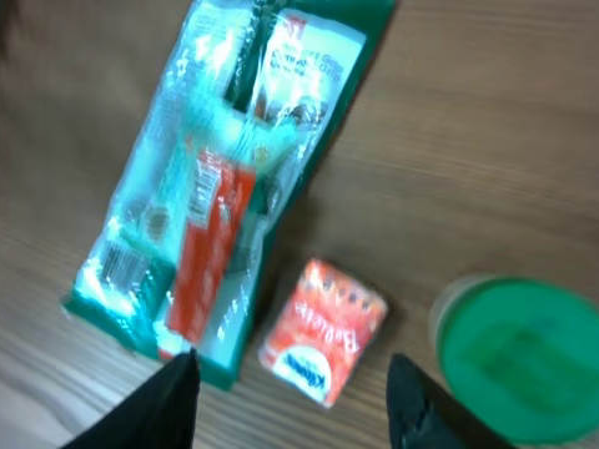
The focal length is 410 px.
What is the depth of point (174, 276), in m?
0.279
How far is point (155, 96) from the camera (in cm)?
31.3
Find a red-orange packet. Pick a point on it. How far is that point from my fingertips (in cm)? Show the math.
Where the fingertips would meet: pixel (290, 372), depth ~ 9.5 cm
Red-orange packet: pixel (330, 319), depth ~ 23.6 cm
Ahead = object depth - fingertip depth = 23.6 - 9.5 = 14.1 cm
Right of the fingertips ~ 2.3 cm
Down from the fingertips ~ 2.1 cm
Distance = sqrt(ahead**2 + right**2 + down**2) = sqrt(14.1**2 + 2.3**2 + 2.1**2) = 14.4 cm
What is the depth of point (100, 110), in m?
0.327
